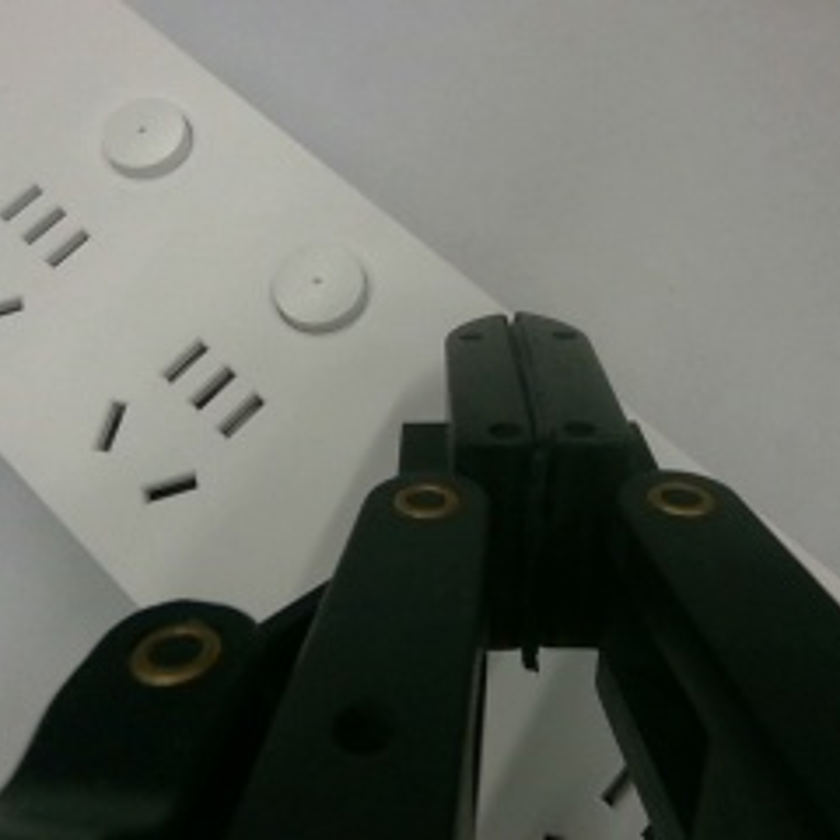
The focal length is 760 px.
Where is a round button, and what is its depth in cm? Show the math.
Pixel: (145, 131)
Endpoints: (106, 138), (190, 138)
Size in the image = 190 - 106 = 84 px
Physical size ≈ 1.4 cm
Depth = focal length × physical size / size in the image = 760 × 1.4 / 84 = 12.7 cm
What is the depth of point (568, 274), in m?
0.152
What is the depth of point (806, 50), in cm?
16.8
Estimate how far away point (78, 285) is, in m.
0.120
